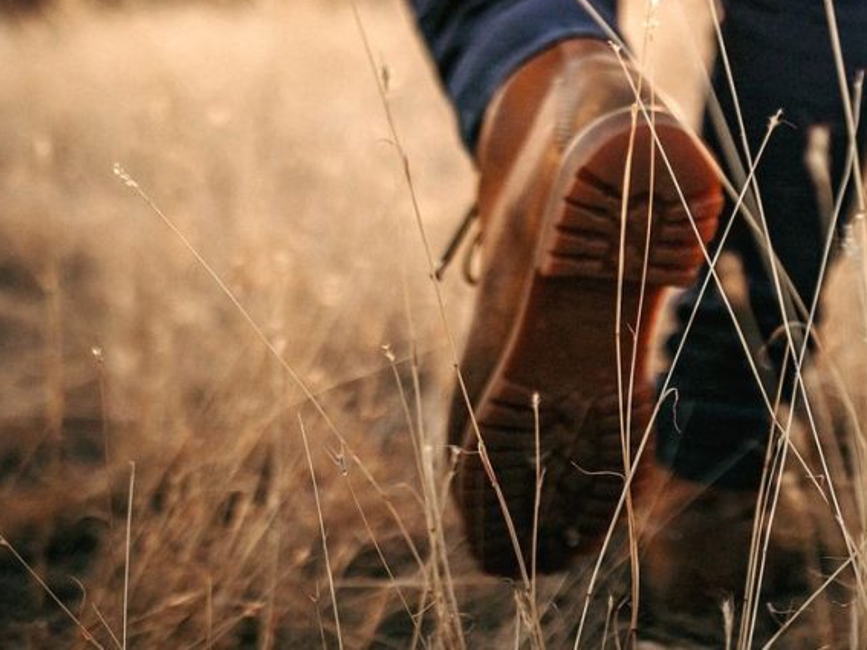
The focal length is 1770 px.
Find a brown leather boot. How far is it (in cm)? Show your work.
Pixel: (568, 297)
Edges: (526, 568), (609, 49)
Size in pixels = √((609 - 526)² + (568 - 49)²) = 526 px
Physical size ≈ 29.0 cm
Distance from the camera = focal length × physical size / size in pixels = 1770 × 29.0 / 526 = 97.6 cm
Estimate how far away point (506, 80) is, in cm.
101.6
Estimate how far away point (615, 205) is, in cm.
94.4
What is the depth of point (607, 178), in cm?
94.1
